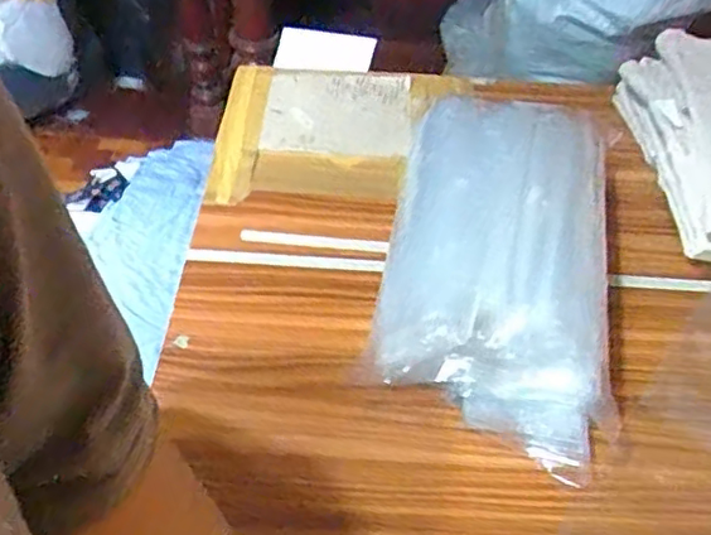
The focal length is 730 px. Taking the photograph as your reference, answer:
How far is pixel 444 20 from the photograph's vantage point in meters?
1.837

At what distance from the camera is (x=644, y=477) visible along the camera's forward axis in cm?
52.4

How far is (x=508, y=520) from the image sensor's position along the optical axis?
50.1 cm

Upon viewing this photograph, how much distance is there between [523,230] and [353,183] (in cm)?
20.6

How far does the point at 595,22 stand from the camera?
1381 millimetres

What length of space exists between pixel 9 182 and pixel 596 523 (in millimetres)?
426

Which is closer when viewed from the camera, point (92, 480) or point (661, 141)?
point (92, 480)

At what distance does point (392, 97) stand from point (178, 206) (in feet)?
1.467

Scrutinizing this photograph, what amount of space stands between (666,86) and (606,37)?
0.692 metres

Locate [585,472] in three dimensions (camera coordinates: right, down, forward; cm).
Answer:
(16.3, 14.5, 51.8)

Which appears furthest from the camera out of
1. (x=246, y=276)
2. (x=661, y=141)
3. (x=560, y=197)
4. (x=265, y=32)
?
(x=265, y=32)

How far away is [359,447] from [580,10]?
1123 millimetres

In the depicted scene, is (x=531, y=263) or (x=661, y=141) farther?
(x=661, y=141)

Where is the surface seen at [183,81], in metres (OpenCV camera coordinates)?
(-0.479, -0.518, 2.033)

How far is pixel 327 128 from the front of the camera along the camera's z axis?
751mm

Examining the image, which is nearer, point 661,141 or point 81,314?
point 81,314

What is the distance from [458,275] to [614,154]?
303mm

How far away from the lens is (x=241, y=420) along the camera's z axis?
54.6cm

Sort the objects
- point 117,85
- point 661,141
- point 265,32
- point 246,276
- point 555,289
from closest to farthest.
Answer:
point 555,289
point 246,276
point 661,141
point 265,32
point 117,85

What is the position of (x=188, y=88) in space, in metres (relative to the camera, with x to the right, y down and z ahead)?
(-0.462, -0.493, 2.017)

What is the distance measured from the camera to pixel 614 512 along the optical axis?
1.658 ft

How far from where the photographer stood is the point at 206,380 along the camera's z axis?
56.5 centimetres

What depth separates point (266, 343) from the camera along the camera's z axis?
1.935ft
